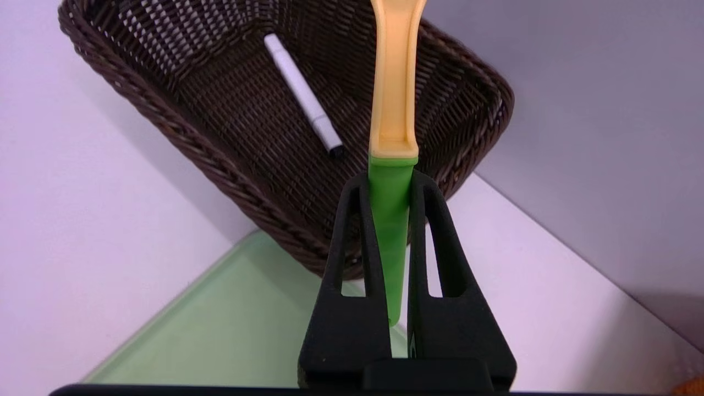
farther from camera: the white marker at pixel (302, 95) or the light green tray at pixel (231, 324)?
The white marker is further.
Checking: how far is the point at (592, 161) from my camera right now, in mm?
It's 267 mm away.
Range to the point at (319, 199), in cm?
Looks like 31.0 cm.
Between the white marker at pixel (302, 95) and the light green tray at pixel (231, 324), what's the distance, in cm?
20.8 cm
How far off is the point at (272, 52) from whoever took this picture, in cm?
36.0 cm or so.
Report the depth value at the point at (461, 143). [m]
Looks like 0.262 m.
